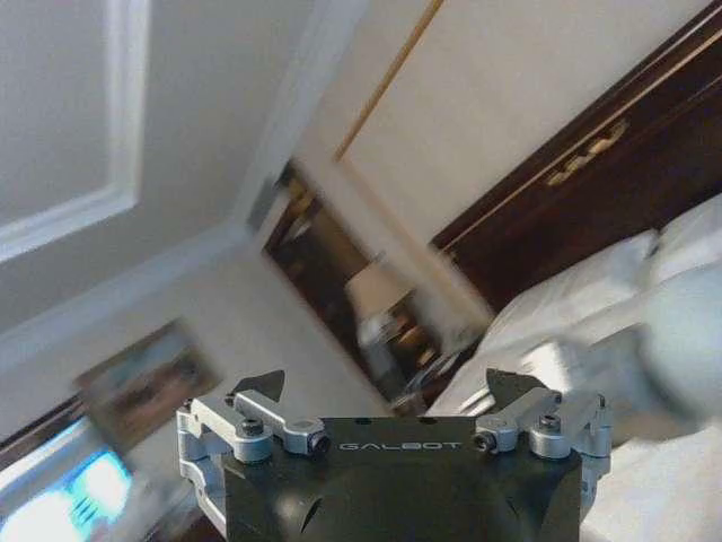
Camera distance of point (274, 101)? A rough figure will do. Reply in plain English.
From where the picture was taken, point (274, 101) is about 2.9m away.

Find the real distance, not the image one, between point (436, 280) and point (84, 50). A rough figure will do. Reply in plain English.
The distance separating point (436, 280) and point (84, 50) is roughly 2.1m.

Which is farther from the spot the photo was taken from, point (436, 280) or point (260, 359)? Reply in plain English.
Of point (436, 280) and point (260, 359), the one sitting further away is point (260, 359).

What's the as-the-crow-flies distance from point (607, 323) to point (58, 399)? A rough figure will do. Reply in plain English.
A string stretched from point (607, 323) to point (58, 399) would measure 3.3m.

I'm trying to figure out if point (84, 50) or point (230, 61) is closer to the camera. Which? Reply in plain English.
The nearer to the camera, of point (84, 50) and point (230, 61), is point (84, 50).

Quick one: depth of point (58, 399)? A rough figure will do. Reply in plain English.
The depth of point (58, 399) is 3.0m.

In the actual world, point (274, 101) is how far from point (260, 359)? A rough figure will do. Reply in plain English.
The distance of point (274, 101) from point (260, 359) is about 2.0m.

